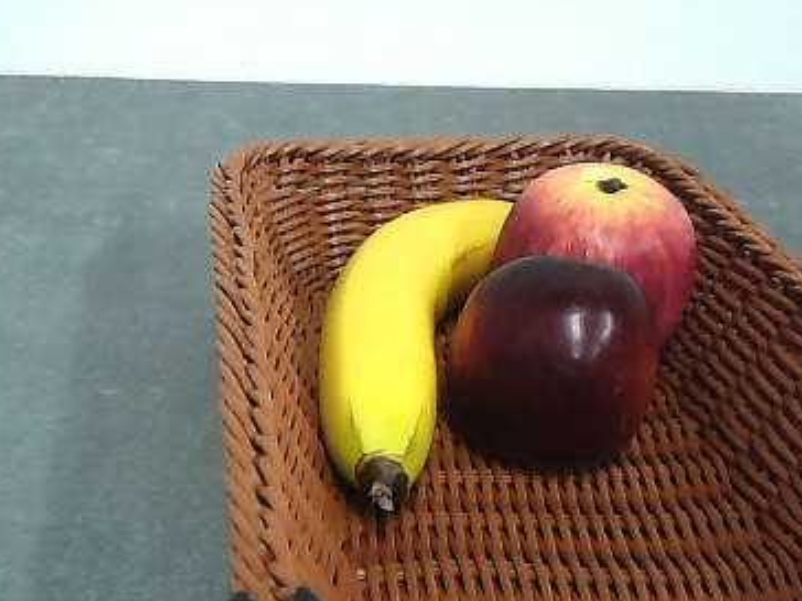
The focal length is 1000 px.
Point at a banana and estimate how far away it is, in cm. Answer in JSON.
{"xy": [417, 267], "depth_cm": 34.8}
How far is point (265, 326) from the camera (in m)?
0.30
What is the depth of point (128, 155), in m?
0.58
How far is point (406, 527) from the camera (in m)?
0.29
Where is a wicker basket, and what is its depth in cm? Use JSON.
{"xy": [745, 582], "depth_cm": 27.8}
